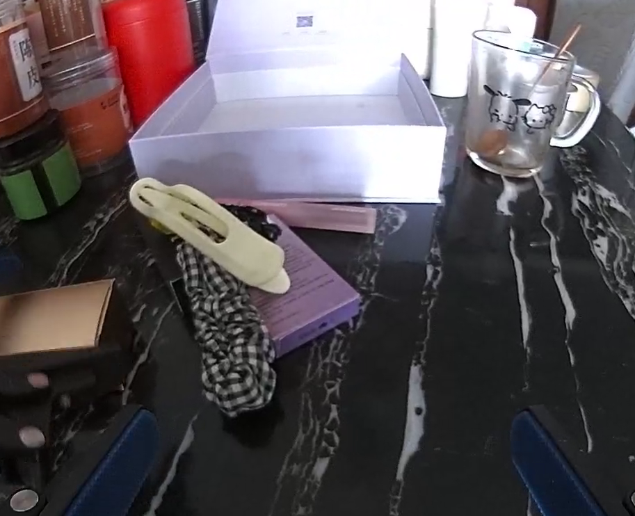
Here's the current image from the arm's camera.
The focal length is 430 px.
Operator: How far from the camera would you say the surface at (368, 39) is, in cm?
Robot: 43.2
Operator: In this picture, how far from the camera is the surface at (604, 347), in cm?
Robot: 19.3
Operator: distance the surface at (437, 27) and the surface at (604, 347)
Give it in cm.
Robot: 39.9
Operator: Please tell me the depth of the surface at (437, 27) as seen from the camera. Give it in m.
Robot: 0.433
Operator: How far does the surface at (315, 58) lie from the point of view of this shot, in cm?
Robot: 44.0
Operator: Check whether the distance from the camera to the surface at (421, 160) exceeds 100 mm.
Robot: Yes
